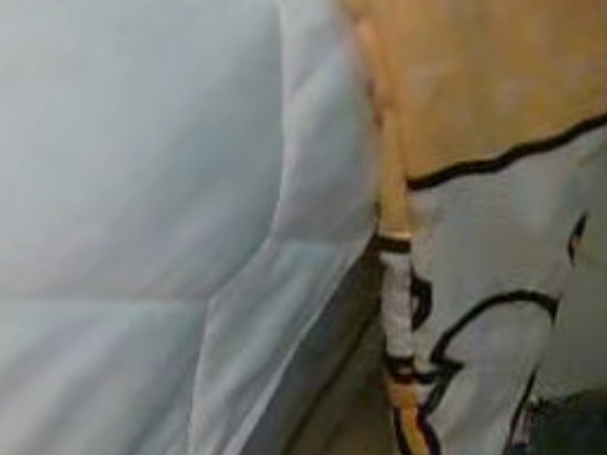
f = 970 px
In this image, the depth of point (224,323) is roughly 33 cm.
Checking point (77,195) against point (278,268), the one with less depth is point (77,195).
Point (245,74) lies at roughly 33 cm from the camera.
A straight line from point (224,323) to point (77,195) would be 7 cm long.
